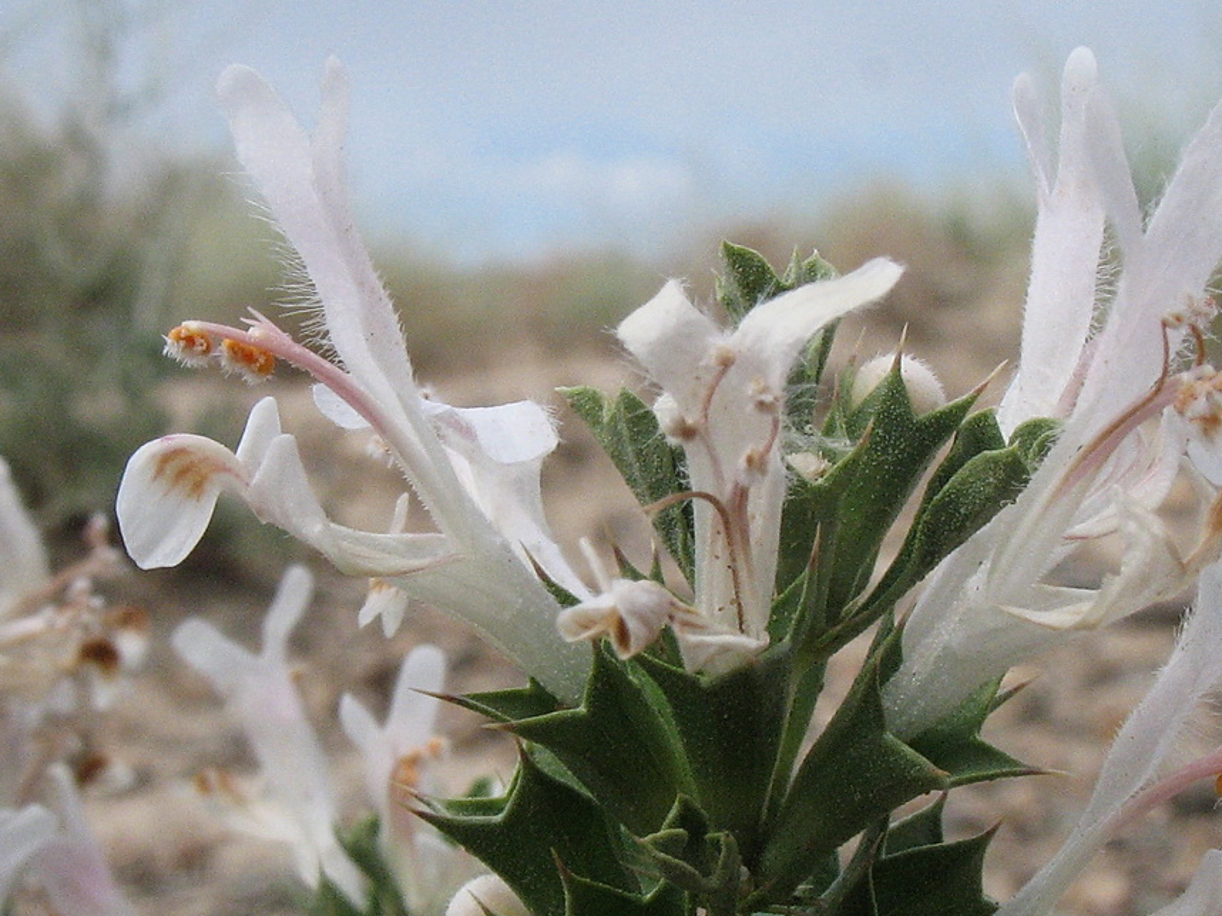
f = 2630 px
camera-to-pink-tinged petal located at <1060, 262> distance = 13 centimetres
length (the pink-tinged petal located at <1060, 262>) = 2 centimetres
depth at the white flower located at <1114, 409> = 13 centimetres
